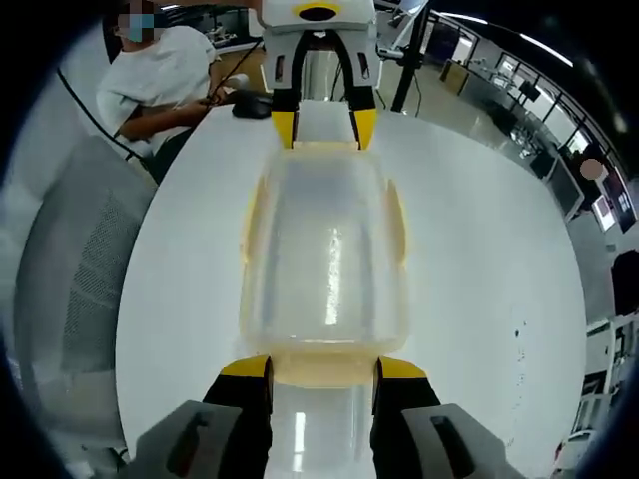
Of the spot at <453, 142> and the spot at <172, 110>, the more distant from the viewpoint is the spot at <172, 110>.
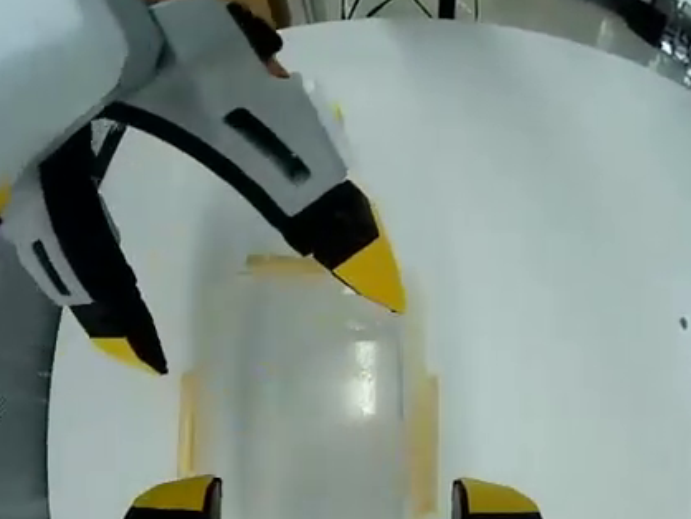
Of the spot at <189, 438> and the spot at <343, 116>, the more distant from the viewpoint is the spot at <343, 116>.
